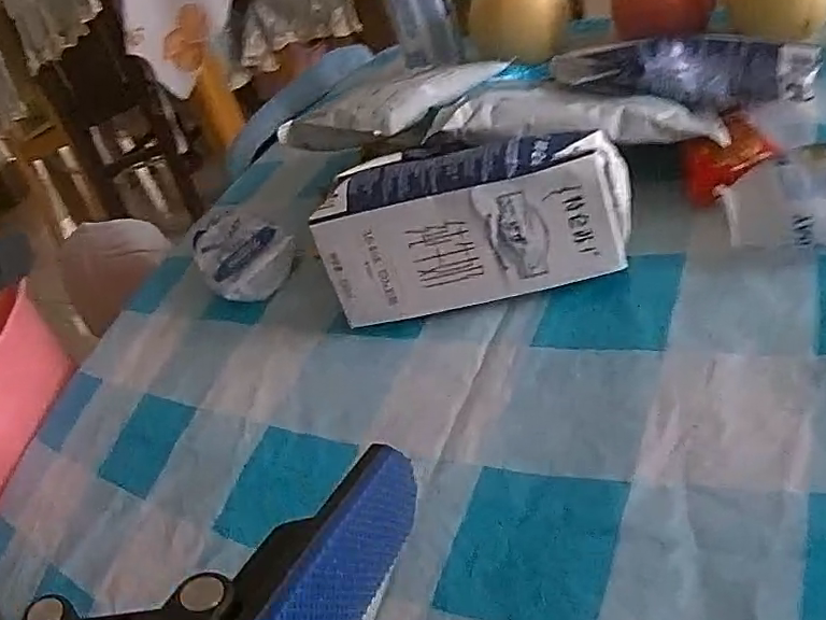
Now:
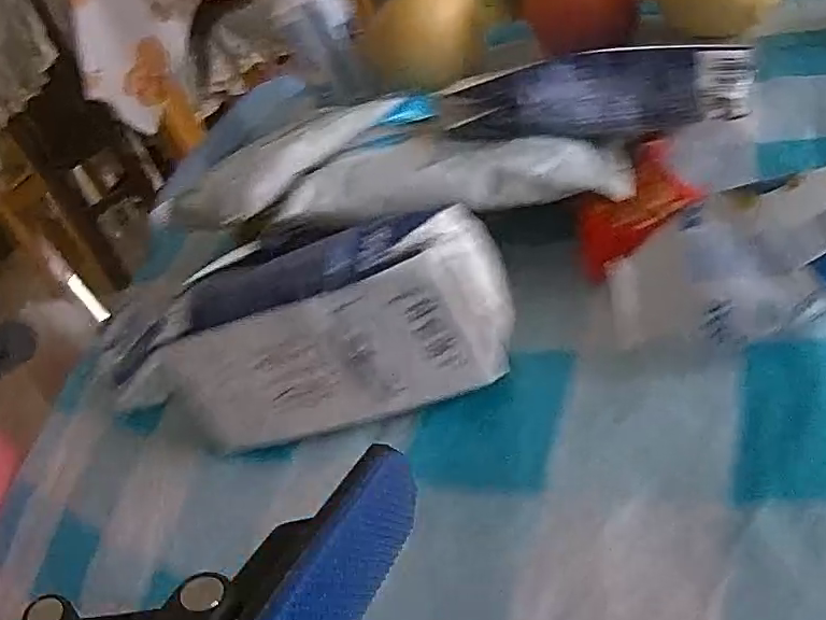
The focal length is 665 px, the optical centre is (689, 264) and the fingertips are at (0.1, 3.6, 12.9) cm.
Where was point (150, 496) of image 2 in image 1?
[255, 373]
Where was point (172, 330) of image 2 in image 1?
[326, 214]
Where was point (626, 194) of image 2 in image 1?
[726, 142]
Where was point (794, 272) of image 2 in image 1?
out of view
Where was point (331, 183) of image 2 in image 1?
[480, 110]
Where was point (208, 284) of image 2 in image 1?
[365, 176]
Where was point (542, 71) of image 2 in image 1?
[659, 45]
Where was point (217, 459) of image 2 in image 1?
[339, 336]
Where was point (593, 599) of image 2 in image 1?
[711, 418]
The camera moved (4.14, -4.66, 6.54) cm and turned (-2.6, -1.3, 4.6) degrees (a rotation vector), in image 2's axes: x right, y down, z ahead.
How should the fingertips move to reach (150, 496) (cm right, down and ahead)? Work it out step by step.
In image 1: (255, 373)
Lens distortion: too large to triangulate
Estimated depth ≈ 20.6 cm
Right of the camera ≈ -23.8 cm
Down from the camera ≈ 10.2 cm
Offset = (right, down, depth) - fingertips = (-23.8, 10.2, 20.6) - (0.1, 3.6, 12.9) = (-23.9, 6.6, 7.7) cm
Would closing now pinch that exact spot? no
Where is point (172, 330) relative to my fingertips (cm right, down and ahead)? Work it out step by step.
In image 1: (326, 214)
Lens distortion: too large to triangulate
Estimated depth ≈ 18.7 cm
Right of the camera ≈ -18.9 cm
Down from the camera ≈ 2.4 cm
Offset = (right, down, depth) - fingertips = (-18.9, 2.4, 18.7) - (0.1, 3.6, 12.9) = (-19.0, -1.2, 5.8) cm
Would closing now pinch that exact spot? no
